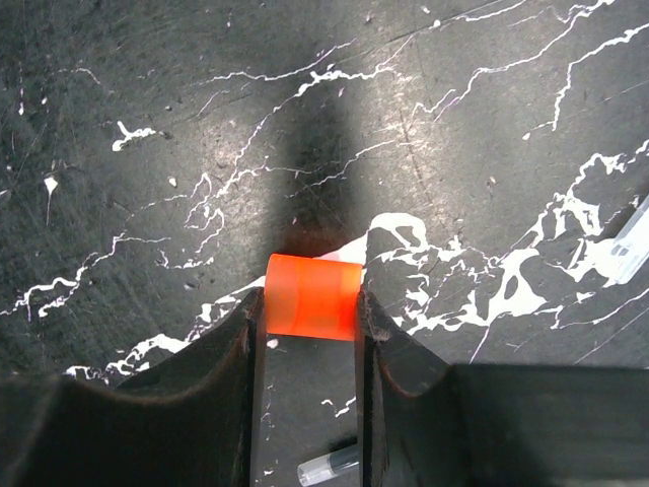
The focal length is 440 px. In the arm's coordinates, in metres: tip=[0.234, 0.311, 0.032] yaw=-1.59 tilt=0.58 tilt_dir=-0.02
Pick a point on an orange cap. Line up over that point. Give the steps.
Orange cap: pixel (309, 284)
Going straight down, the gripper lands at: (313, 300)
Error right in the image ≈ -0.001 m
Error up in the image ≈ 0.008 m
Image right, in the arm's axes = (cos(yaw), sin(yaw)) = (cos(-1.59), sin(-1.59)) = (-0.019, -1.000)
Image up, in the arm's axes = (-sin(yaw), cos(yaw)) = (1.000, -0.019)
Move = error right × image right + error up × image up = -0.001 × (-0.019, -1.000) + 0.008 × (1.000, -0.019) = (0.008, 0.001) m
New position = tip + move = (0.234, 0.311) + (0.008, 0.001) = (0.242, 0.312) m
Distance to move = √(0.008² + 0.001²) = 0.008 m
Lined up already (within 0.02 m)? 0.008 < 0.02, so yes
